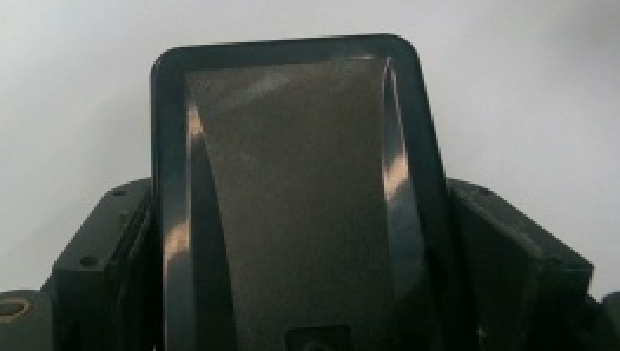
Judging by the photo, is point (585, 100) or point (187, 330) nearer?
point (187, 330)

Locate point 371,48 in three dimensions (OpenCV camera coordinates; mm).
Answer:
(10, -23, 95)

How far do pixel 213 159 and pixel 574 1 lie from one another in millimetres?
131

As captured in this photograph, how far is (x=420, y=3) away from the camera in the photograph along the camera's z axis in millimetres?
158

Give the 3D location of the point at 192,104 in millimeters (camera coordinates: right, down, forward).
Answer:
(-20, -12, 87)

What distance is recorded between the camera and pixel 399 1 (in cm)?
15.8

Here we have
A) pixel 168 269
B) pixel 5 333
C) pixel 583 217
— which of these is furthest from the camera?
pixel 583 217

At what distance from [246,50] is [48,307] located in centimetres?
5.5

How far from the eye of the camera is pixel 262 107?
0.09m

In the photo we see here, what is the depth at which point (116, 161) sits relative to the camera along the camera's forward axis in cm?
12.8

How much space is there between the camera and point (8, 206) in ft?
0.39

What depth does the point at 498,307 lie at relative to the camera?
0.08 metres

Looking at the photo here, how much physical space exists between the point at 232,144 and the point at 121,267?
0.03 m

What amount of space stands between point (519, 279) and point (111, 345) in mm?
57

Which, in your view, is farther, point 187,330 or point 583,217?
point 583,217

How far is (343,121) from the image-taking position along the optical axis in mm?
89

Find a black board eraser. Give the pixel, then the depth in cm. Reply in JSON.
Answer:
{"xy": [295, 220], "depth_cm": 8.2}

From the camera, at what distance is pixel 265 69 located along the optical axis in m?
0.09
